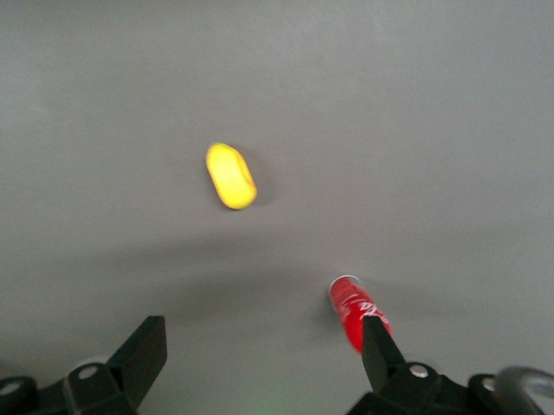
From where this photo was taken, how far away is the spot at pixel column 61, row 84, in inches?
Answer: Looks like 15.6 inches.
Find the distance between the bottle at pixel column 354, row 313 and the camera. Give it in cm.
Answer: Somewhere near 39.4 centimetres.
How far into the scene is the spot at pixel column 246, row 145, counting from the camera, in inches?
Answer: The spot at pixel column 246, row 145 sits about 17.0 inches away.
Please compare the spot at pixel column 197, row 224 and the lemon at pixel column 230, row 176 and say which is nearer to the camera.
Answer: That would be the lemon at pixel column 230, row 176.
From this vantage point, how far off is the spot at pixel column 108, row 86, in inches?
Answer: The depth is 15.8 inches.
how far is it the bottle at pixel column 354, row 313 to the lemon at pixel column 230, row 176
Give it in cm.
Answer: My estimate is 21.7 centimetres.
